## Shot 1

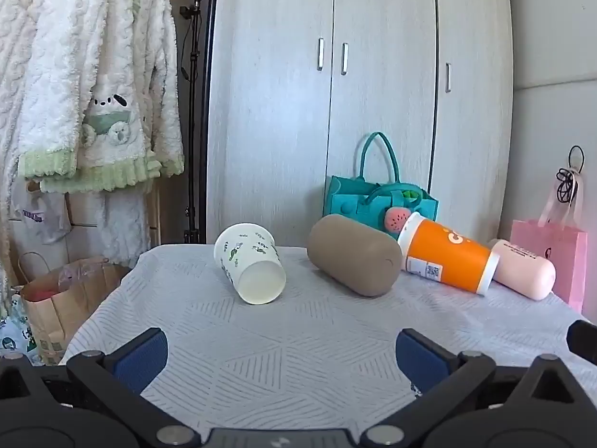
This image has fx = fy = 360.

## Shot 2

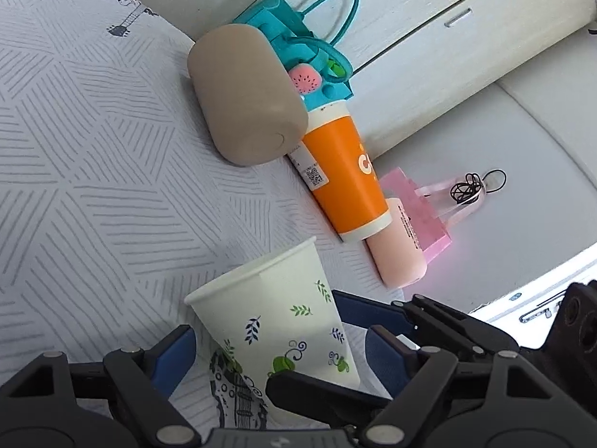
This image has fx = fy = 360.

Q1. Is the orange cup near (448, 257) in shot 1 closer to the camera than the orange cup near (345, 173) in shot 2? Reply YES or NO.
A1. NO.

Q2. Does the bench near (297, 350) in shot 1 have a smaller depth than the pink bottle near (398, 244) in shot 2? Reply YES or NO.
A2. YES.

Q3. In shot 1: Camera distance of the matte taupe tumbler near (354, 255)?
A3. 15.2 inches.

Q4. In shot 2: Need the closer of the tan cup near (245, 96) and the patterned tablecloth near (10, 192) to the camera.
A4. The patterned tablecloth.

